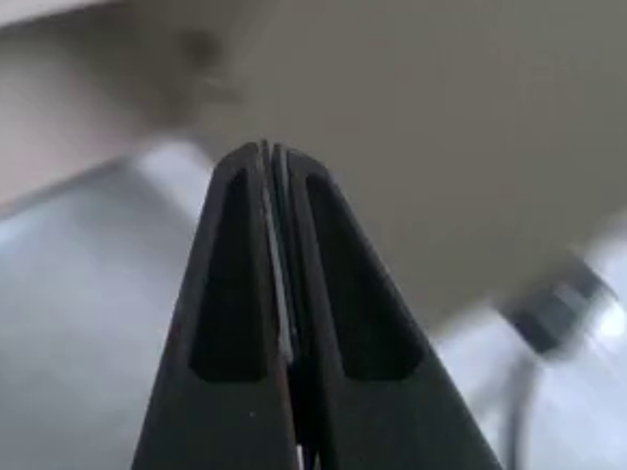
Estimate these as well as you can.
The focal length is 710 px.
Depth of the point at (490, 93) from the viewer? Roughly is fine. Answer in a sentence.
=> In camera coordinates, the point at (490, 93) has a depth of 601 mm.
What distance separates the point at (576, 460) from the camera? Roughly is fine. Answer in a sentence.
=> Looking through the camera, the point at (576, 460) is about 1098 mm away.
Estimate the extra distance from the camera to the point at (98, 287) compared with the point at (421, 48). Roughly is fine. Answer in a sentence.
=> Behind the point at (421, 48), at a greater camera distance, sits the point at (98, 287), by 221 mm.
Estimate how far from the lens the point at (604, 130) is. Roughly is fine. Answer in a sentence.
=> By my estimate, the point at (604, 130) is 570 mm from the camera.
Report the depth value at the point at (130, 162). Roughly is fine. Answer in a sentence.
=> From the lens, the point at (130, 162) is about 923 mm away.
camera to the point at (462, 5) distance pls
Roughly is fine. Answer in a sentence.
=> By my estimate, the point at (462, 5) is 572 mm from the camera.
